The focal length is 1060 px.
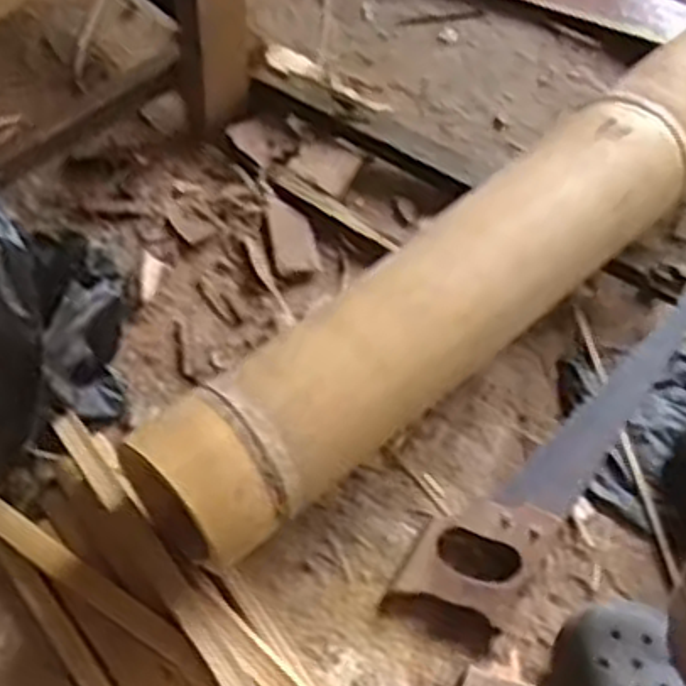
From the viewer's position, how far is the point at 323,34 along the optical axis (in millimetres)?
1192

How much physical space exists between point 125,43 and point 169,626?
667 mm

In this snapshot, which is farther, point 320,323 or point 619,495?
point 619,495

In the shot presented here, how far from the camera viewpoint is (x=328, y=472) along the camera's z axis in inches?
29.69

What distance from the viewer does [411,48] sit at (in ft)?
3.879

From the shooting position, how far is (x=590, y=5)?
3.992 feet

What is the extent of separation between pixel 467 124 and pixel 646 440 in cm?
38.2

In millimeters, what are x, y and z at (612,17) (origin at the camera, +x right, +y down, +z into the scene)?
(295, -352, 1206)

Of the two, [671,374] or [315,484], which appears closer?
[315,484]

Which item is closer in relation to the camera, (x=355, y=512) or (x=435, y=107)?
(x=355, y=512)

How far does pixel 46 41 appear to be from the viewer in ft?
3.814

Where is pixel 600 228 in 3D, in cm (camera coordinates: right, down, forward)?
(21.5, -9.3, 90.4)

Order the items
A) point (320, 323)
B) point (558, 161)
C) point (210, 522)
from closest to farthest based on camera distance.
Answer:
point (210, 522)
point (320, 323)
point (558, 161)

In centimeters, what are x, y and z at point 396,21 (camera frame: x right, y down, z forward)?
(5.8, -34.7, 120.1)

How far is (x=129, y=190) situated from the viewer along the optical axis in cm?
103.3

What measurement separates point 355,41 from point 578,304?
39.3 cm

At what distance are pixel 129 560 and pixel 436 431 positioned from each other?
28.4 centimetres

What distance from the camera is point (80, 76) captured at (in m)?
1.131

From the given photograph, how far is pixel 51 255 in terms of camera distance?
86.5 cm

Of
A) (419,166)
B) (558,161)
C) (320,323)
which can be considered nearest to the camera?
(320,323)

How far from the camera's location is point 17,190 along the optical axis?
104.5 cm

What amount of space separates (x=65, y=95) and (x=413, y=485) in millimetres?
554

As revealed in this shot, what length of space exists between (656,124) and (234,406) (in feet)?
1.523
